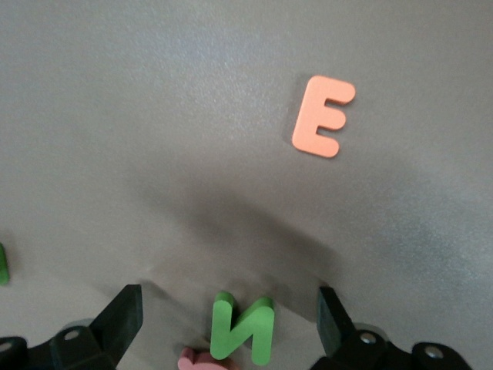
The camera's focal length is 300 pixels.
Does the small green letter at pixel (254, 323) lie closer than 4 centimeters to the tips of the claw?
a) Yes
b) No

a) Yes

